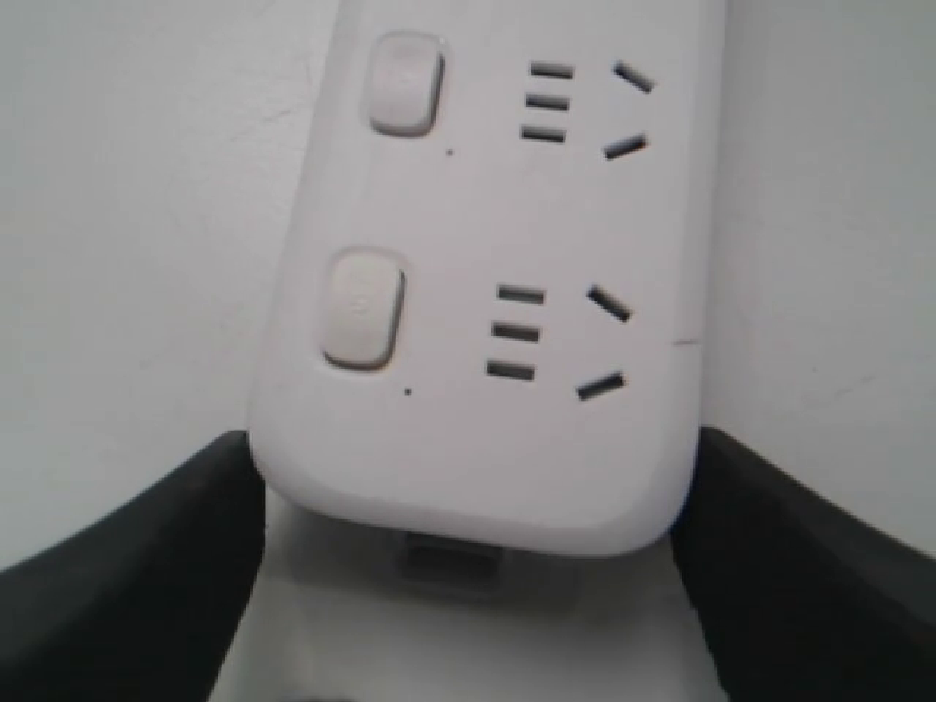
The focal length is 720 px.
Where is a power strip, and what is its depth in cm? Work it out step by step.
Pixel: (478, 376)
Edges: (286, 254), (703, 281)
Size in pixels = √((703 - 286)² + (281 - 254)²) = 418 px
Physical size ≈ 6.5 cm
Distance from the camera = focal length × physical size / size in pixels = 720 × 6.5 / 418 = 11.2 cm
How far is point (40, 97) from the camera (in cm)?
15.9
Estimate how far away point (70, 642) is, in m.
0.067
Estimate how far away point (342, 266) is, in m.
0.110
